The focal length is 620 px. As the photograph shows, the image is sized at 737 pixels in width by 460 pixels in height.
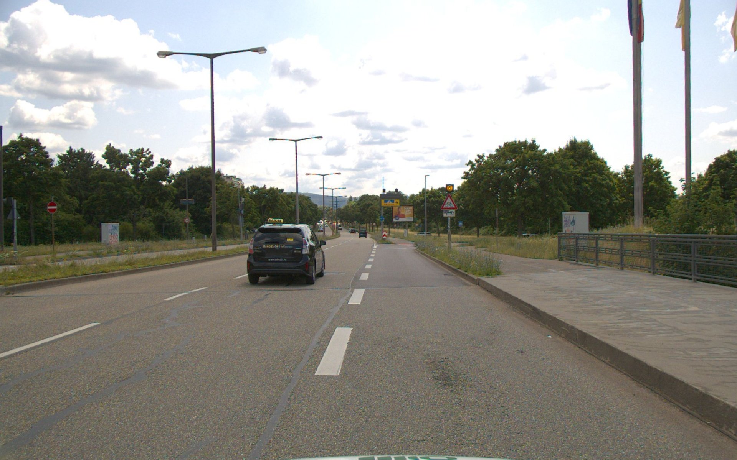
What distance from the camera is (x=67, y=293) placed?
13565 mm

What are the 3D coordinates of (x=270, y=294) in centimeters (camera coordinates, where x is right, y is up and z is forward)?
(-228, -143, 1349)

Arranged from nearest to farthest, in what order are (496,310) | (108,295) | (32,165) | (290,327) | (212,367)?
1. (212,367)
2. (290,327)
3. (496,310)
4. (108,295)
5. (32,165)

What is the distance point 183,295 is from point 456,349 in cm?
748

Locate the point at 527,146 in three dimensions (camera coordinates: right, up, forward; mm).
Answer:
(19416, 9652, 78408)

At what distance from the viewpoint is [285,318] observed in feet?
33.4

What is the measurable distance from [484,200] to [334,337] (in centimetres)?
6894

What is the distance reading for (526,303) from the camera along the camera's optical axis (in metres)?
11.8

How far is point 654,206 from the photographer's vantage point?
22019 millimetres

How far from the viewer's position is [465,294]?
14299mm

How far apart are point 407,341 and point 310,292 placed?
6.11 m

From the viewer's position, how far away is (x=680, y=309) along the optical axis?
387 inches

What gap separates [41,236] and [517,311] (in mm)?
71139

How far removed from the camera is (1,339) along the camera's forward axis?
8.10 metres

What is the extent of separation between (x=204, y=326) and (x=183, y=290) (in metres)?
5.28

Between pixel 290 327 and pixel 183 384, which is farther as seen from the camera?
pixel 290 327

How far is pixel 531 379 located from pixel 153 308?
734 cm

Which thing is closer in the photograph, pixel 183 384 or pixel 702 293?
pixel 183 384

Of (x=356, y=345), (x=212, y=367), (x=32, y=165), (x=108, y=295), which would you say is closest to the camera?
(x=212, y=367)

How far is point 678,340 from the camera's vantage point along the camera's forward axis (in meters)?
7.23

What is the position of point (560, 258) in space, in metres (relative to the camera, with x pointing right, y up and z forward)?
(7.32, -1.19, 24.38)

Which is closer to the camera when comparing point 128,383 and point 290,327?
point 128,383

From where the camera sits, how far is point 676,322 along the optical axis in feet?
28.1
